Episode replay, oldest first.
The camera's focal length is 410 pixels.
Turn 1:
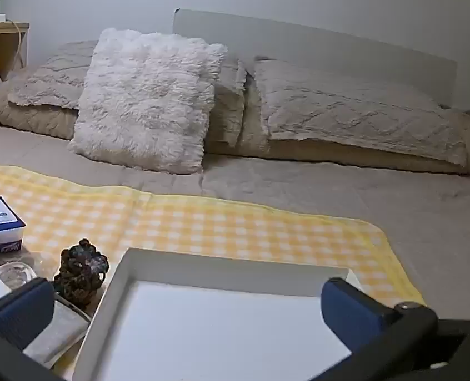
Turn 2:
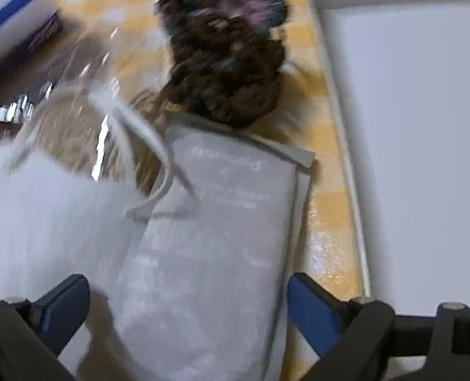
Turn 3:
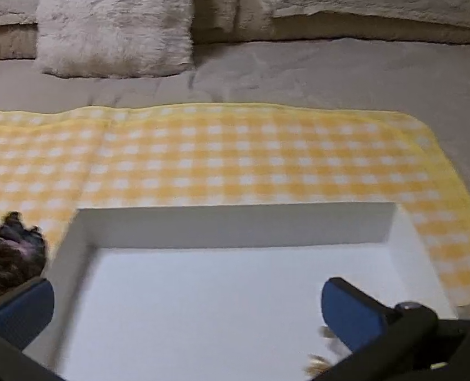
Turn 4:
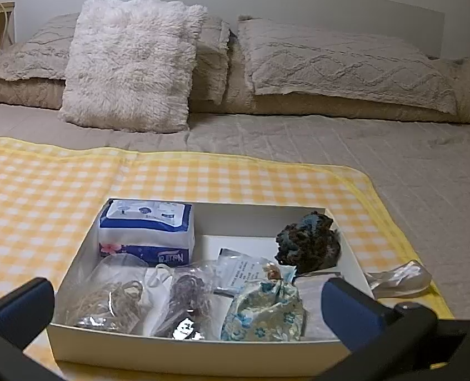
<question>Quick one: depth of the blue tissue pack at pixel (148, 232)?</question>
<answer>0.497 m.</answer>
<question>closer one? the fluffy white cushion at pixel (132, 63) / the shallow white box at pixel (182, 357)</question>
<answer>The shallow white box.</answer>
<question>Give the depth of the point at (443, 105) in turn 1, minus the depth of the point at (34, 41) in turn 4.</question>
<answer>0.460 m.</answer>
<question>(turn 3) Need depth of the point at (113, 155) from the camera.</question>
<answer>0.551 m.</answer>
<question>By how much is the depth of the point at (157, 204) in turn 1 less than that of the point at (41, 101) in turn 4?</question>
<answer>0.289 m.</answer>
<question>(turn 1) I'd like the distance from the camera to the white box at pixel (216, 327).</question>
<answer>0.490 m.</answer>
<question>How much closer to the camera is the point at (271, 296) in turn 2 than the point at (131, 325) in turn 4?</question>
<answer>0.233 m.</answer>
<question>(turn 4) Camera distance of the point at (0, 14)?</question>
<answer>1.272 m.</answer>
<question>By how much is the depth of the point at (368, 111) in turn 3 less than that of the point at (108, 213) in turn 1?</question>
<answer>0.106 m.</answer>
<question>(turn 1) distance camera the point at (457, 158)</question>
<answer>1.214 m.</answer>
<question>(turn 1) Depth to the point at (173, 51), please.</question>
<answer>1.018 m.</answer>
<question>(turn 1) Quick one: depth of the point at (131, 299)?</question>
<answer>0.516 m.</answer>
